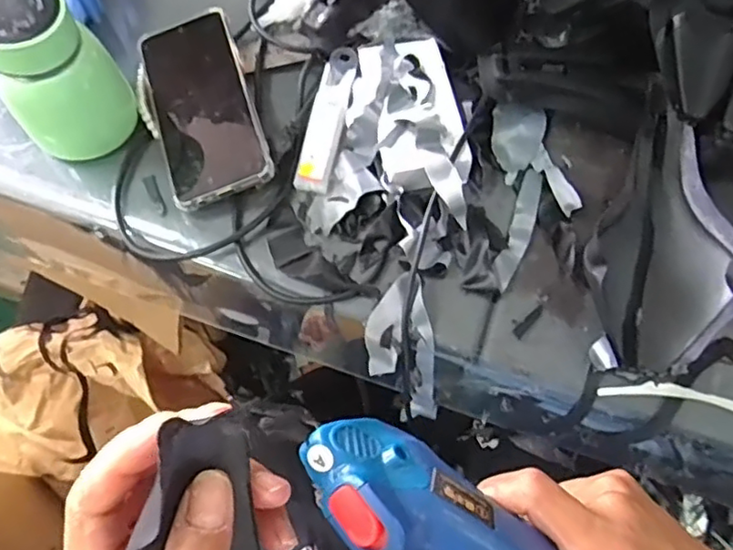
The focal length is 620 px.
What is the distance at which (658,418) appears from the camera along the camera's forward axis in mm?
428

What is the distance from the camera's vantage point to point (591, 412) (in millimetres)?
437

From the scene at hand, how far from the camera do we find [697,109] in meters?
0.463

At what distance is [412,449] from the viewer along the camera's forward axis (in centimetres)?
23.8

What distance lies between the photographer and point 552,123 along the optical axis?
507mm

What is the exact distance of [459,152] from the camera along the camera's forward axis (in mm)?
461

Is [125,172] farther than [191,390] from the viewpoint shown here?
No

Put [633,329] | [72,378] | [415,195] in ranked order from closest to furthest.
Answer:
1. [633,329]
2. [415,195]
3. [72,378]

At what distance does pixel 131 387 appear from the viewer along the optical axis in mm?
903

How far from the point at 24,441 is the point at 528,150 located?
102.8cm

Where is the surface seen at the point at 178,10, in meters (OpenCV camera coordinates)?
(-0.191, -0.269, 0.642)

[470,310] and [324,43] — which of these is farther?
[324,43]

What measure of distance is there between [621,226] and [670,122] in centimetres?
10.6

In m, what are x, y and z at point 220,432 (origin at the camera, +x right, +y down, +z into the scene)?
(-0.050, 0.054, 0.216)

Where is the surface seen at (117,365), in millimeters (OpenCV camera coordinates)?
(-353, 129, 902)

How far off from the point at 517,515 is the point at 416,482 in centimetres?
5.6

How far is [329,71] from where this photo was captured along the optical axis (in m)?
0.502

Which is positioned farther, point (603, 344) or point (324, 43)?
point (324, 43)

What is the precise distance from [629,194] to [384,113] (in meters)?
0.196

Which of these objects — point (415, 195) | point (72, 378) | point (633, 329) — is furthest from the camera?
point (72, 378)

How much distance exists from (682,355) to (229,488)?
32.5 centimetres

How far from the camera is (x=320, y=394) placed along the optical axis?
824 mm

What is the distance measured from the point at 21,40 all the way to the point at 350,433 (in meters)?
0.337
